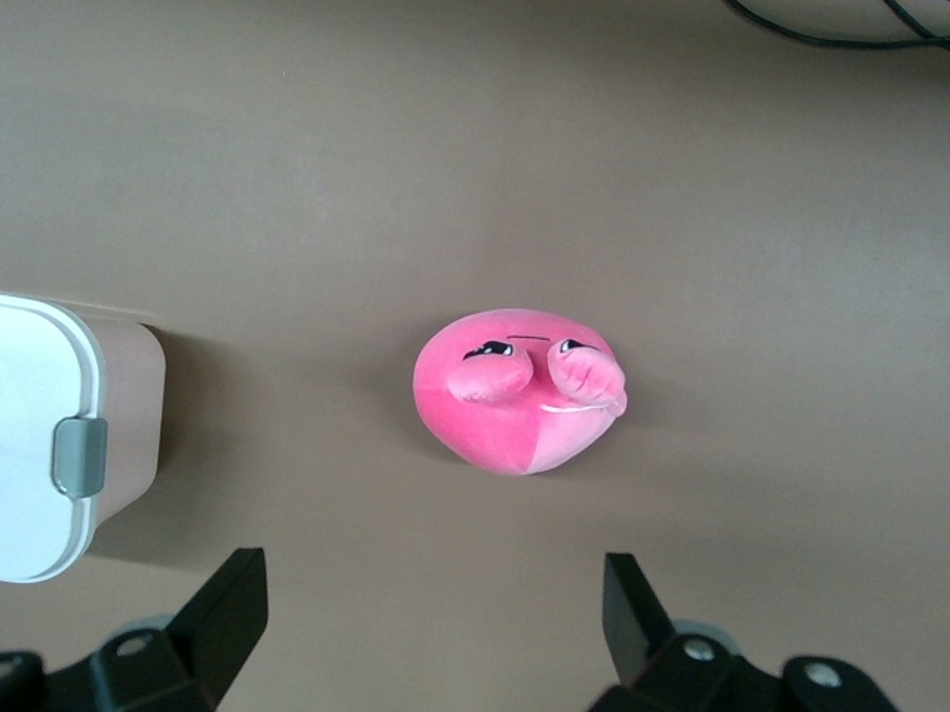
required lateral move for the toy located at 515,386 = right
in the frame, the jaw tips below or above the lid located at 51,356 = below
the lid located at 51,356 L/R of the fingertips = left
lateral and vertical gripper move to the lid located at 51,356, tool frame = 32.1cm to the left, then 2.8cm up
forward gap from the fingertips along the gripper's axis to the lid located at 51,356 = 28.9cm
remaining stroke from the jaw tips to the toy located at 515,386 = 24.2cm
